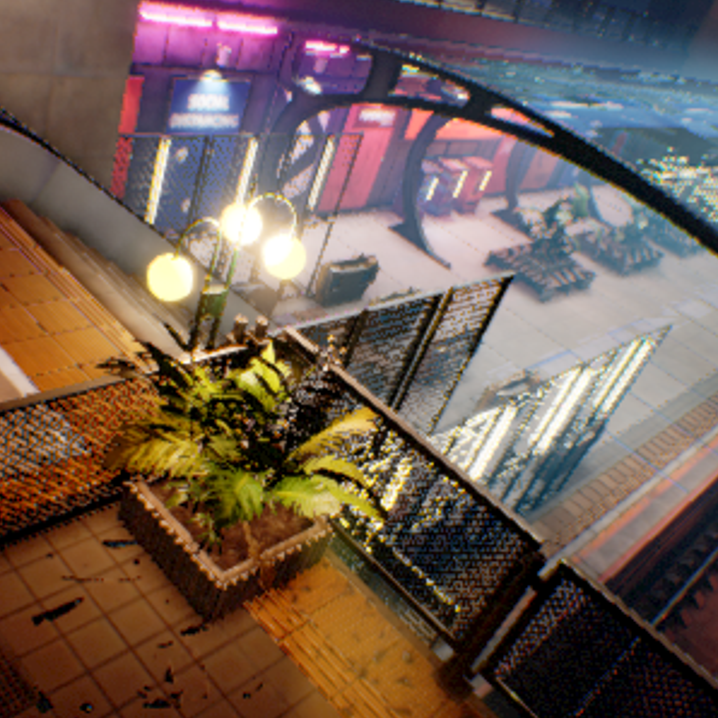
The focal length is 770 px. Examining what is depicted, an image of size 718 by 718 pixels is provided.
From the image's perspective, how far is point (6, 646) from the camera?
165 inches

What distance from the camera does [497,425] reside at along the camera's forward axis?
11594mm

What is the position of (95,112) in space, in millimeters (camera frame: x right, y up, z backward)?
(-4756, 4363, -13786)

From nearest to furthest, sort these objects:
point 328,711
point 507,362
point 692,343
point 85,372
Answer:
1. point 328,711
2. point 85,372
3. point 507,362
4. point 692,343

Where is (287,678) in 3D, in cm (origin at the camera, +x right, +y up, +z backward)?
(-46, -202, -470)

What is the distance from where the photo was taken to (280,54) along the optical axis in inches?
868

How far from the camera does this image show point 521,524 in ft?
15.6

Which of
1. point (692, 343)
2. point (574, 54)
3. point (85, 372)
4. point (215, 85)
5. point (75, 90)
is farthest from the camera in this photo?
point (574, 54)

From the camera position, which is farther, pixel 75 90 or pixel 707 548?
pixel 707 548

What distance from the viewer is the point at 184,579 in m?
4.82

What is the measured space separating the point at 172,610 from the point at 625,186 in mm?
14123

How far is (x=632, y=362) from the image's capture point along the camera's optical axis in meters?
15.7

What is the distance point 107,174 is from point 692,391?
20.1 m

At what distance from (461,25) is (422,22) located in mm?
2173

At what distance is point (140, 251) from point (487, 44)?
22.6 m

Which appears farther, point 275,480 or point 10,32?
point 10,32

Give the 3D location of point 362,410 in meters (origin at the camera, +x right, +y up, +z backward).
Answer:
(0.01, -0.37, -5.30)

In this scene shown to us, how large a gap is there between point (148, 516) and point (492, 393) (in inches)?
587

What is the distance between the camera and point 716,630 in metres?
18.5

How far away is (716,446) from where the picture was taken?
23569 millimetres

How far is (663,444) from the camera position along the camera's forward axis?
22536 millimetres

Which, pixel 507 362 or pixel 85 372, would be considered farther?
pixel 507 362

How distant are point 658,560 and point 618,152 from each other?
96.0 feet
